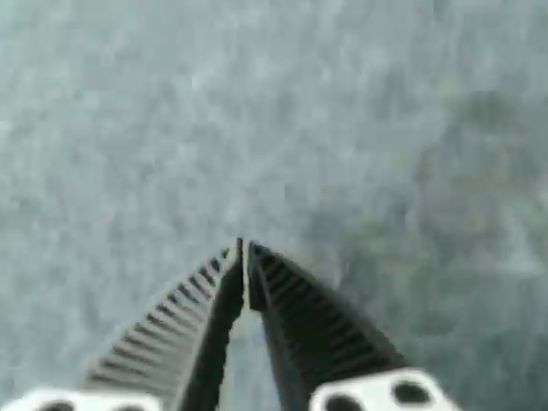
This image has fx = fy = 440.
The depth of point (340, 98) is 16.7 cm.
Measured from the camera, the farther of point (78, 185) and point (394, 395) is point (78, 185).
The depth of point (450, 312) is 14.2 cm.
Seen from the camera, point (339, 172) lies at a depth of 15.9 cm.
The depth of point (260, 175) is 16.3 cm.
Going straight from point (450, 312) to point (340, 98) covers 8.5 cm.
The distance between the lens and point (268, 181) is 16.2 cm.
